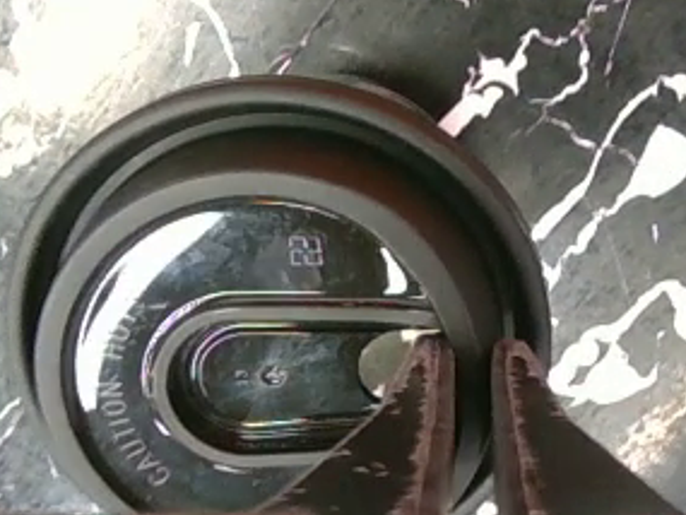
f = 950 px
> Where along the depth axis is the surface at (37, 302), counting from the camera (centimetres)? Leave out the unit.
16.1
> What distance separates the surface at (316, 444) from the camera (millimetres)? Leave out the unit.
153
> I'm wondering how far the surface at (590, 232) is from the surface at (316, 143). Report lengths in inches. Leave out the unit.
4.6
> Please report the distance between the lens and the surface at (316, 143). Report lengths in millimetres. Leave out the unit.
144
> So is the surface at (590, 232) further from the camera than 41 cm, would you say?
no
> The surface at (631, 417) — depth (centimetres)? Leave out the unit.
25.5
